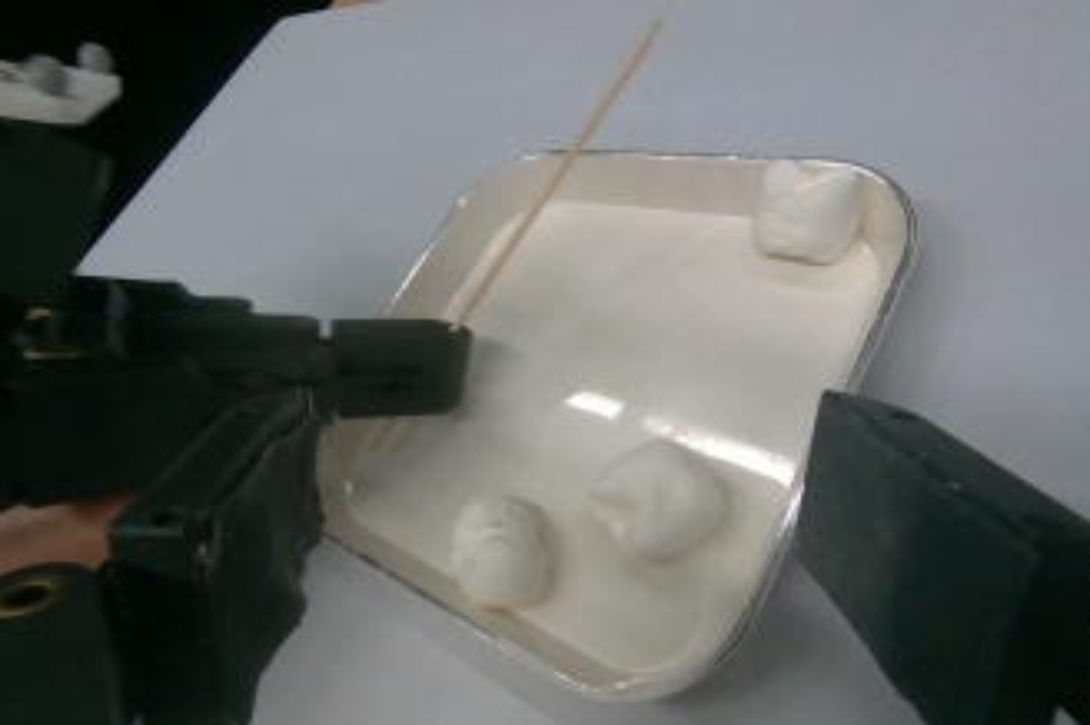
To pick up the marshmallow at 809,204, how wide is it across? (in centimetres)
2.5 centimeters
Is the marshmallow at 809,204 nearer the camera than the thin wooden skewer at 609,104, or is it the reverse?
The marshmallow
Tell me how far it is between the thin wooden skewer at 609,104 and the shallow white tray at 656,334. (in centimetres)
12.1 centimeters
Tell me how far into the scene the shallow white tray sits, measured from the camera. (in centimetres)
21.2 centimeters
